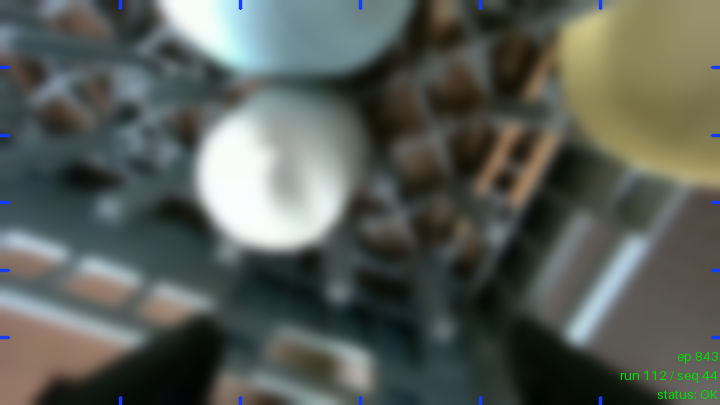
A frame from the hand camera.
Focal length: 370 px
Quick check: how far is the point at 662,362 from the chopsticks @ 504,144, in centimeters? 22.3 cm
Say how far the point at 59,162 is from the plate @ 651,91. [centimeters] 28.9 cm
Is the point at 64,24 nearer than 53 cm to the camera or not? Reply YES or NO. YES
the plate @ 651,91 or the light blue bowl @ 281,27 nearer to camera the light blue bowl
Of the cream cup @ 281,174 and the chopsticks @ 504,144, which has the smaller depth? the cream cup
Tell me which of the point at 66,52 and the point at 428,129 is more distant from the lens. the point at 428,129
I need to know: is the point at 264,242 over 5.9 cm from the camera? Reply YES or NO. YES
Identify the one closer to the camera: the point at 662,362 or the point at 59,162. the point at 59,162
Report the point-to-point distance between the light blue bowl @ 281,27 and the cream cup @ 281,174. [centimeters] 5.0 cm
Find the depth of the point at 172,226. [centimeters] 24.7 cm
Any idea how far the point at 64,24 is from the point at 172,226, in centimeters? 13.7 cm
